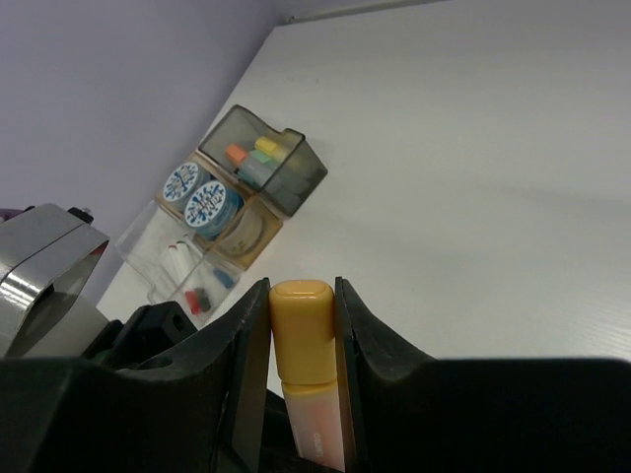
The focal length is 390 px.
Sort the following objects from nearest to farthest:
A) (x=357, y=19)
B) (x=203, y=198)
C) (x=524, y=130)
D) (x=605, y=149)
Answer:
(x=605, y=149) < (x=524, y=130) < (x=203, y=198) < (x=357, y=19)

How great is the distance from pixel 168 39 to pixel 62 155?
0.770 feet

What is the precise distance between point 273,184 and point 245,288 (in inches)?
4.80

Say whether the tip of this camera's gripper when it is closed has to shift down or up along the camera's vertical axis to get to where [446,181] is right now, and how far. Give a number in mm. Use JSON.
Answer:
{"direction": "up", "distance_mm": 75}

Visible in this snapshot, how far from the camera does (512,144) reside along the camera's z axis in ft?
1.185

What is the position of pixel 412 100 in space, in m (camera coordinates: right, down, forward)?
(0.111, -0.162, 0.451)

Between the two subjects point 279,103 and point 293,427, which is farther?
point 279,103

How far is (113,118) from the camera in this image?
557 mm

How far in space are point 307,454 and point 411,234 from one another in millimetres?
246

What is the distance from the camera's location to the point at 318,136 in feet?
1.645

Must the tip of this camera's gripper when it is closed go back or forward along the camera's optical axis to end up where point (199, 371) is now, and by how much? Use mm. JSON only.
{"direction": "back", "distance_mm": 83}

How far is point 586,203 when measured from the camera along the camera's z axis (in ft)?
1.003

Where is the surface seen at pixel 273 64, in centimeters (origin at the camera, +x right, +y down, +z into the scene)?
(-7.3, -29.1, 64.5)

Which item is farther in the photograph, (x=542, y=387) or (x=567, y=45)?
(x=567, y=45)

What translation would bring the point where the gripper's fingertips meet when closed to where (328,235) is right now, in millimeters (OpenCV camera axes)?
(17, -24, 270)

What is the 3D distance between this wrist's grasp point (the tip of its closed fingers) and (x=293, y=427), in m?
0.060

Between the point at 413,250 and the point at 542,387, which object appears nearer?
the point at 542,387

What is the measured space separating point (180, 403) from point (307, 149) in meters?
0.393

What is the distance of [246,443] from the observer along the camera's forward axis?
0.089 m

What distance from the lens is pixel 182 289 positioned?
16.71 inches

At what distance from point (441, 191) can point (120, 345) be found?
1.014ft

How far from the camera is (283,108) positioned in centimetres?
57.1

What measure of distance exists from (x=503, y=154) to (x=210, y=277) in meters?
0.324

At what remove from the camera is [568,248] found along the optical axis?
29.7 centimetres

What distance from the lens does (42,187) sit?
50.9cm

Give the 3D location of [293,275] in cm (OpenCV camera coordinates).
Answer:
(-2.6, 3.8, 41.7)

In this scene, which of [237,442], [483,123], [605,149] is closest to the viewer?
[237,442]
